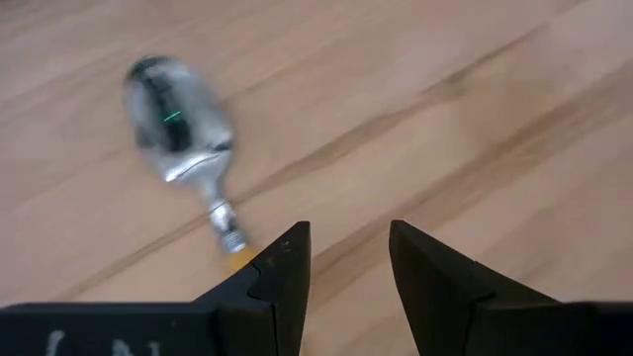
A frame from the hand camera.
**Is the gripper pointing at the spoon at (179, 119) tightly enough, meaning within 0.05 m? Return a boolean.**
false

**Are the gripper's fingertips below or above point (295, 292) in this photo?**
above

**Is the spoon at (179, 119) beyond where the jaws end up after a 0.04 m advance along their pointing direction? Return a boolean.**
true

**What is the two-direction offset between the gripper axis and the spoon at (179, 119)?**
left: 0.077 m, then up: 0.031 m

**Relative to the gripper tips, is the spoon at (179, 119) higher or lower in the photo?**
higher

